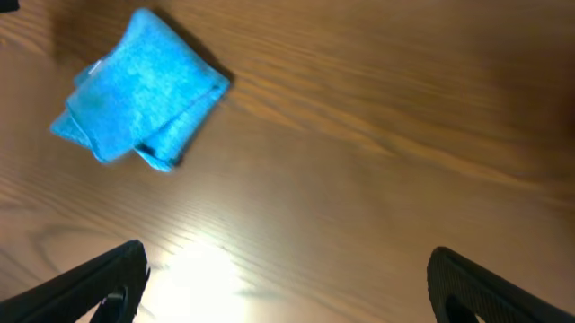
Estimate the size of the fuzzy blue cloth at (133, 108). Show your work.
Physical size ≈ 15.5 cm
Opposite edges: (99, 160), (180, 40)
Size in the image = √((180 − 99)² + (160 − 40)²) = 145 px
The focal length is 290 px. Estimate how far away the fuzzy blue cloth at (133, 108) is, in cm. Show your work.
Distance = focal length × physical size ÷ size in the image = 290 × 15.5 ÷ 145 = 31.0 cm
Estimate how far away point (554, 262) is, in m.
0.29
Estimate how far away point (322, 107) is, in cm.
32.6
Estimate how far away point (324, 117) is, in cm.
32.5
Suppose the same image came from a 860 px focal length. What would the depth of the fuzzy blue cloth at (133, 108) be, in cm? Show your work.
Distance = focal length × physical size ÷ size in the image = 860 × 15.5 ÷ 145 = 91.9 cm
